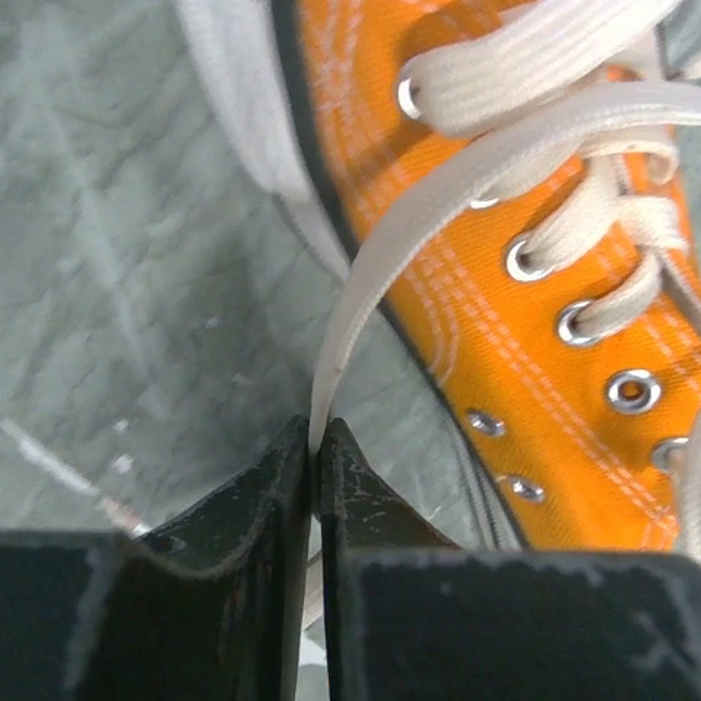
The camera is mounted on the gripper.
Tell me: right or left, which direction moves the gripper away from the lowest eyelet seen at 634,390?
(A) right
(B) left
B
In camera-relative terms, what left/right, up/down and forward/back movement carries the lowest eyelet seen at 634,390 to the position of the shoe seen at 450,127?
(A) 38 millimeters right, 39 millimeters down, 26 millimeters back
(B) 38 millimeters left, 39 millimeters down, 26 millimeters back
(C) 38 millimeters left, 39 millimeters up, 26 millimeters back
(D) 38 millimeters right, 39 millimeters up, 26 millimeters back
C
